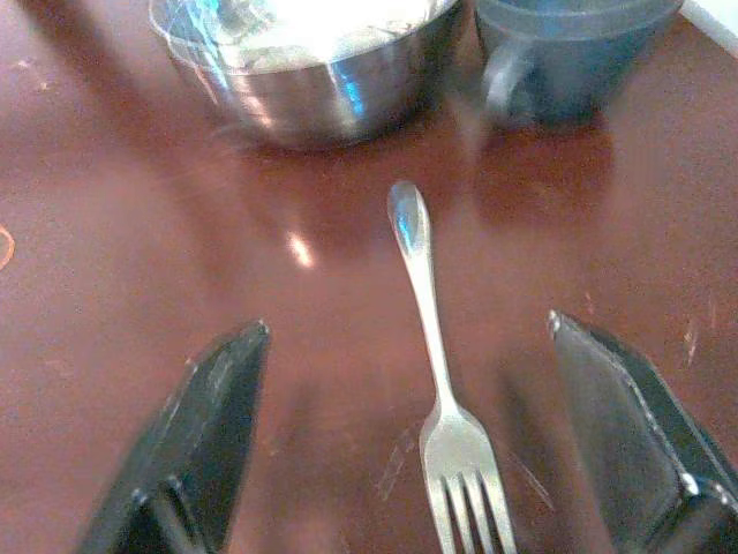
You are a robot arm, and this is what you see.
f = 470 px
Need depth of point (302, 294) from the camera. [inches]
8.1
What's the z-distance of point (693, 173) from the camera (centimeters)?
21.0
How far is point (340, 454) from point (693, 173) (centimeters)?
19.6
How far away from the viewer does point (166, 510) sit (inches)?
2.5
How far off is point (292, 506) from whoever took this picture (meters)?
0.156
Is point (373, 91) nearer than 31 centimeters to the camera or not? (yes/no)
Yes.
